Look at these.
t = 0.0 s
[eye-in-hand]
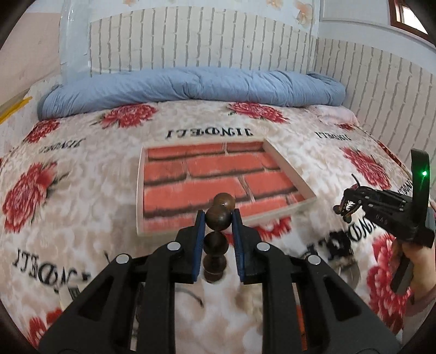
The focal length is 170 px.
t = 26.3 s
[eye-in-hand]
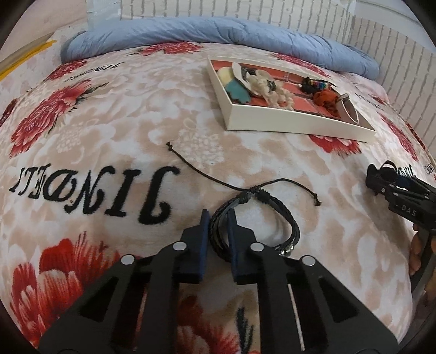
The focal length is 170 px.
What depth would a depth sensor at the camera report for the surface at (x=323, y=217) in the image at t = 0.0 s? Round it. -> 12 inches
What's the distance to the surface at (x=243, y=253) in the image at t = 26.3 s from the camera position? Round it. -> 3 inches
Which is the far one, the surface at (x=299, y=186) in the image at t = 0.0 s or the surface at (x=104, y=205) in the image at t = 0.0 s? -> the surface at (x=299, y=186) in the image at t = 0.0 s
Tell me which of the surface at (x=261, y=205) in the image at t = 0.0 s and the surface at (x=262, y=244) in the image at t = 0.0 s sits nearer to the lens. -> the surface at (x=262, y=244) in the image at t = 0.0 s
